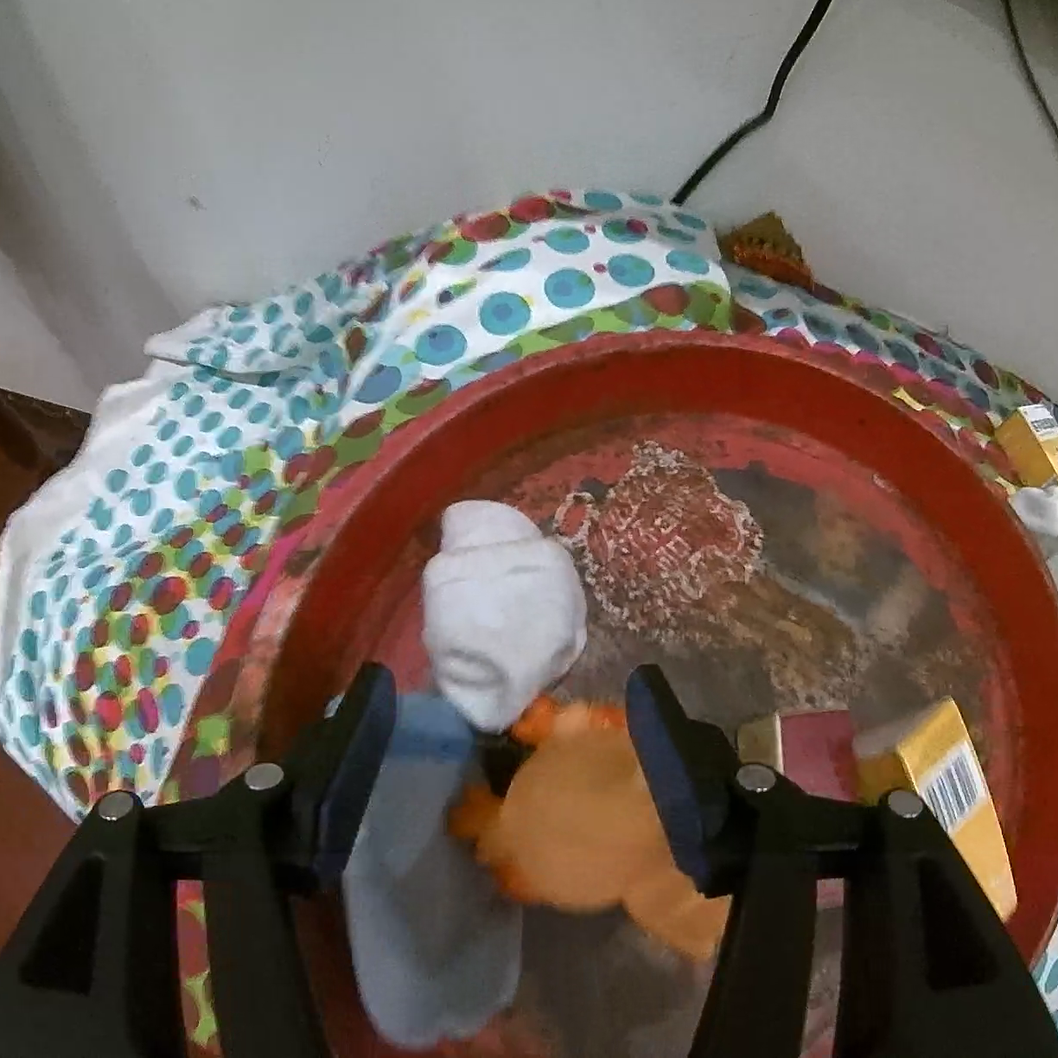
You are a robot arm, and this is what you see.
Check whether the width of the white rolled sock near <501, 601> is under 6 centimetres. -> Yep.
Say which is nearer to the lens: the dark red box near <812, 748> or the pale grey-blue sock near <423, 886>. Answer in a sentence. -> Between the dark red box near <812, 748> and the pale grey-blue sock near <423, 886>, the one that comes first in depth is the pale grey-blue sock.
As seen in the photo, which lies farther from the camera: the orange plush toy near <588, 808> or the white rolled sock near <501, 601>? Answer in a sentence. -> Comparing the orange plush toy near <588, 808> with the white rolled sock near <501, 601>, the object at greater depth is the white rolled sock.
